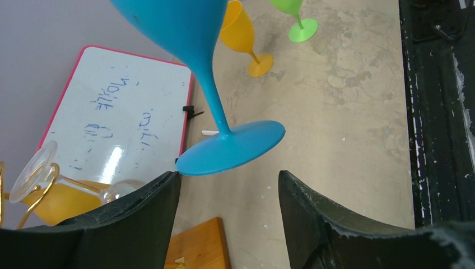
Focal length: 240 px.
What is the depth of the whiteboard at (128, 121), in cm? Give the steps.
Real size ≈ 29.9 cm
Opposite edges: (57, 106), (184, 134)
Size in the image = √((184 - 57)² + (134 - 106)²) = 130 px
Distance = focal length · real size / size in the image = 240 · 29.9 / 130 = 55.2 cm
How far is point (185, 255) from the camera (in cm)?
47.7
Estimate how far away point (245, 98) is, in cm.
60.5
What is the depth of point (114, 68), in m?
0.646
